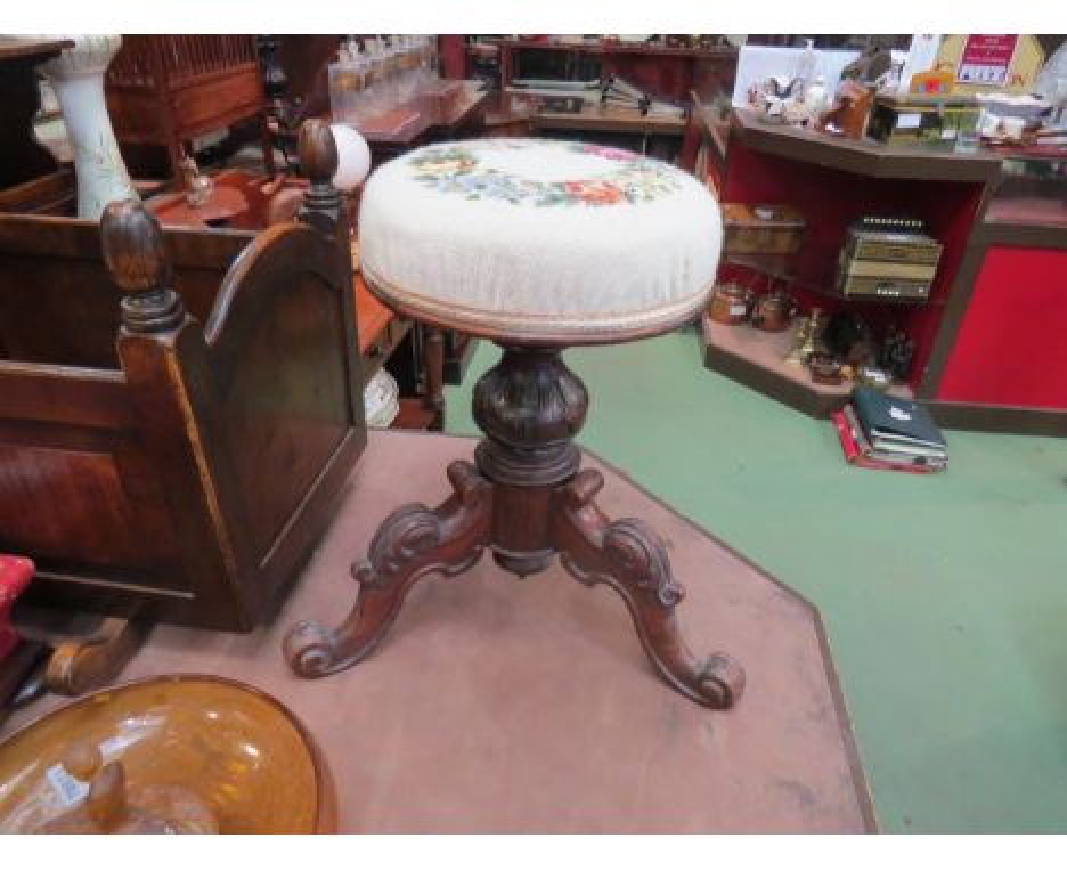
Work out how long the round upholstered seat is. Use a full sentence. The span of the round upholstered seat along its longest direction is 12.6 inches.
